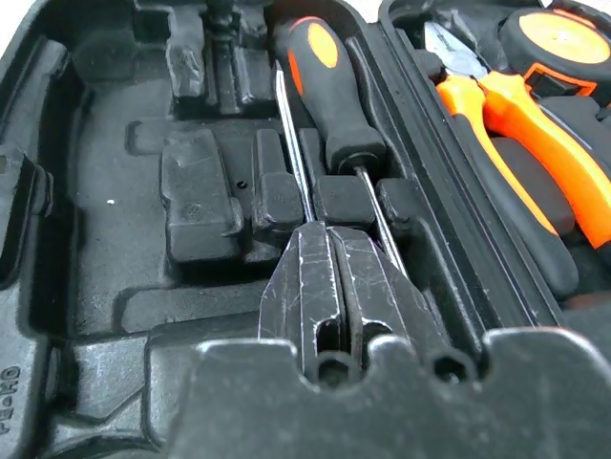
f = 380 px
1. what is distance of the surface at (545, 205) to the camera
About 140 mm.
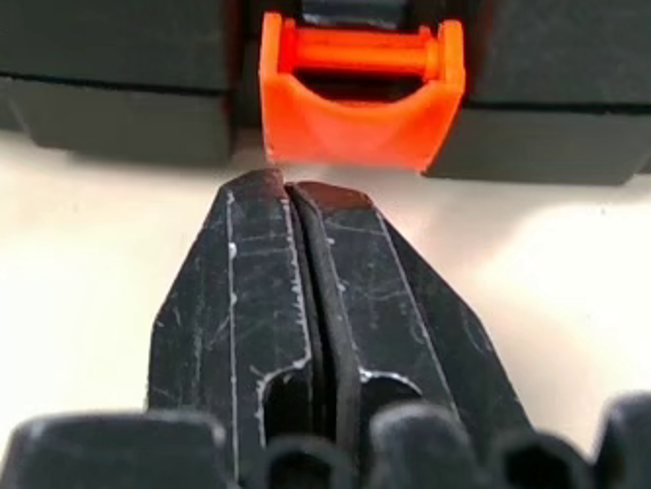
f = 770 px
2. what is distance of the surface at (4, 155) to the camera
About 144 mm.
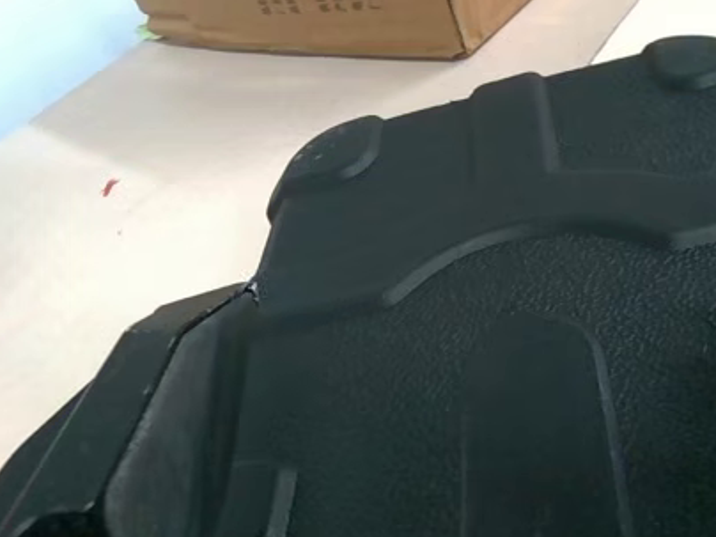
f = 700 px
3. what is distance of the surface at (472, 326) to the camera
About 112 mm.
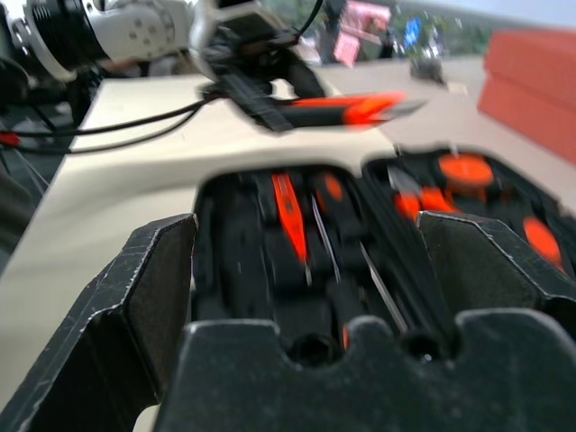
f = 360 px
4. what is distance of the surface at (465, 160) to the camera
About 338 mm.
